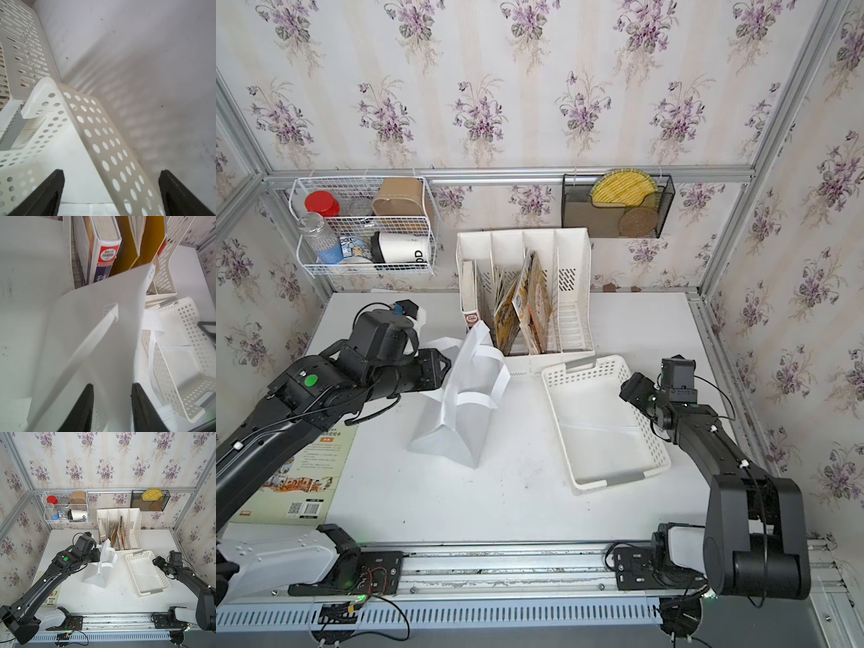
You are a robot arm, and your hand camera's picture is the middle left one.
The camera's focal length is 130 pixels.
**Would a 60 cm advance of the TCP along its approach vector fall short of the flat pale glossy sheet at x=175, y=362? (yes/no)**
no

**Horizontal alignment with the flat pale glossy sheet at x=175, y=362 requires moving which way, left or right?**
right

